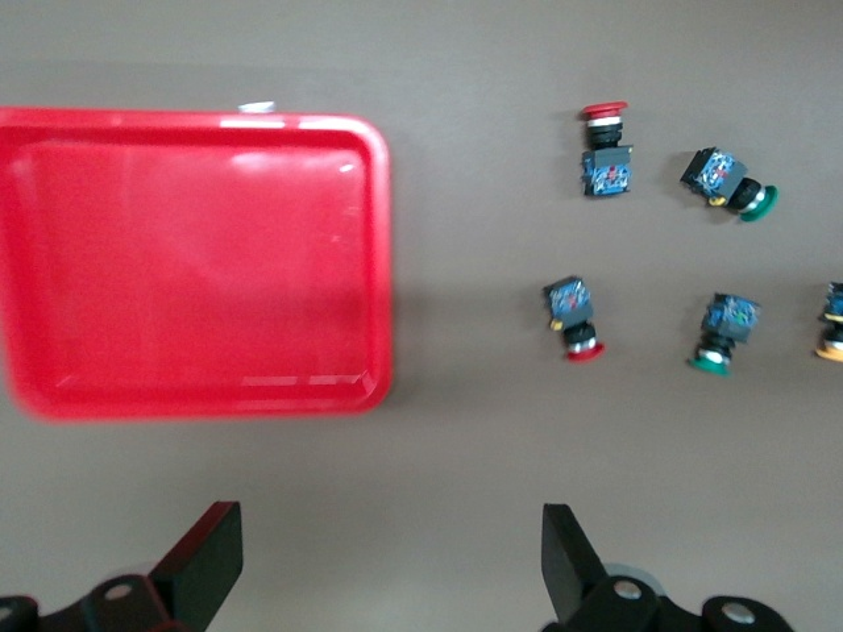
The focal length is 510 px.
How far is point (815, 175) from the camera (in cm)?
49.1
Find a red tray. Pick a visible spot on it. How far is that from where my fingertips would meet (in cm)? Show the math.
Where the fingertips would meet: pixel (393, 514), depth ≈ 16.4 cm
Red tray: pixel (194, 257), depth ≈ 45.5 cm
Ahead = object depth − fingertip depth = 45.5 − 16.4 = 29.1 cm
Right of the fingertips ≈ -19.7 cm
Down from the fingertips ≈ -12.0 cm
Straight-line distance = √(ahead² + right² + down²) = √(29.1² + (-19.7)² + (-12.0)²) = 37.1 cm
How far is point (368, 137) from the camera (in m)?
0.42
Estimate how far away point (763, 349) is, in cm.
52.9
